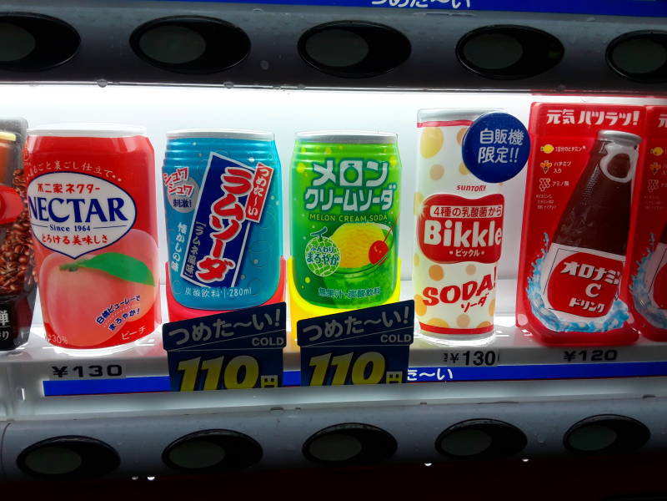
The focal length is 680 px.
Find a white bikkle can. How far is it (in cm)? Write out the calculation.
Pixel: (454, 233)
Endpoints: (446, 109), (459, 340)
Size in the image = √((459 − 446)² + (340 − 109)²) = 231 px
Real size ≈ 13.7 cm
Distance from the camera = focal length × real size / size in the image = 680 × 13.7 / 231 = 40.3 cm
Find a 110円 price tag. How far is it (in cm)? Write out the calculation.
Pixel: (227, 350)
Endpoints: (168, 360), (285, 339)
Size in the image = √((285 − 168)² + (360 − 339)²) = 119 px
Real size ≈ 6.4 cm
Distance from the camera = focal length × real size / size in the image = 680 × 6.4 / 119 = 36.6 cm
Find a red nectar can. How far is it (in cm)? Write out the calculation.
Pixel: (93, 232)
Endpoints: (83, 125), (103, 347)
Size in the image = √((103 − 83)² + (347 − 125)²) = 223 px
Real size ≈ 12.2 cm
Distance from the camera = focal length × real size / size in the image = 680 × 12.2 / 223 = 37.2 cm
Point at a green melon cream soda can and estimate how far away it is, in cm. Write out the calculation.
Pixel: (343, 221)
Endpoints: (338, 308), (350, 131)
Size in the image = √((350 − 338)² + (308 − 131)²) = 177 px
Real size ≈ 10.1 cm
Distance from the camera = focal length × real size / size in the image = 680 × 10.1 / 177 = 38.8 cm
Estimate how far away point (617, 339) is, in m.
0.405
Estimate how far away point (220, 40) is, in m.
0.348
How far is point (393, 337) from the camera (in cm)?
37.1
